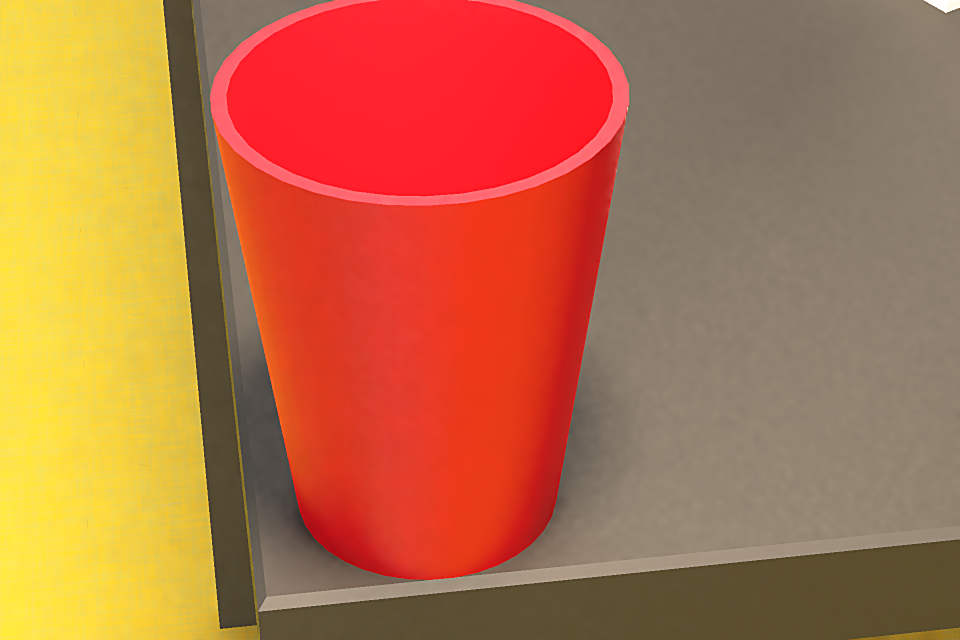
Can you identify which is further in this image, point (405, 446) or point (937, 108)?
point (937, 108)

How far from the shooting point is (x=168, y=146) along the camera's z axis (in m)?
2.14

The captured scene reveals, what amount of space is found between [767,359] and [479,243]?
139 millimetres

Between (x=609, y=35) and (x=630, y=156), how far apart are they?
6.4cm

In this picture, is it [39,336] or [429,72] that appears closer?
[429,72]

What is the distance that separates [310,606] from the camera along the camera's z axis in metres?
0.48

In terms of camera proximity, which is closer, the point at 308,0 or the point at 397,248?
the point at 397,248

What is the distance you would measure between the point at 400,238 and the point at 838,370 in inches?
6.14

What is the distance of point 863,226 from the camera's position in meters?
0.59

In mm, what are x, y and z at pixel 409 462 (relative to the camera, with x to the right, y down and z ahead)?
(-14, 28, 458)

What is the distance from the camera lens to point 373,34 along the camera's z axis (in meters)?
0.48

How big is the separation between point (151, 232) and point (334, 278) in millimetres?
1623

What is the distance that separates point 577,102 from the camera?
466mm

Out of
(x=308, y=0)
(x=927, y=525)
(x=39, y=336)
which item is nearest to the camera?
(x=927, y=525)

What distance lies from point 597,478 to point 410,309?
9.4 centimetres

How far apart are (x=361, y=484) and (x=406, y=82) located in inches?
3.30

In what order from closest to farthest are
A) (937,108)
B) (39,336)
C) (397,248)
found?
(397,248)
(937,108)
(39,336)

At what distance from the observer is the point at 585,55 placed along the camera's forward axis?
46.0 cm

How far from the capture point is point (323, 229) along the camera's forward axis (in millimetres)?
422

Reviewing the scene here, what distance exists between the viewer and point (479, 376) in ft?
1.46

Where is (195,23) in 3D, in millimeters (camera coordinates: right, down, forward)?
(-82, -85, 674)

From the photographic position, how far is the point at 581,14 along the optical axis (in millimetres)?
674

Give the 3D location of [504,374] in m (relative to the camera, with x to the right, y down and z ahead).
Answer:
(0.005, 0.010, 0.447)
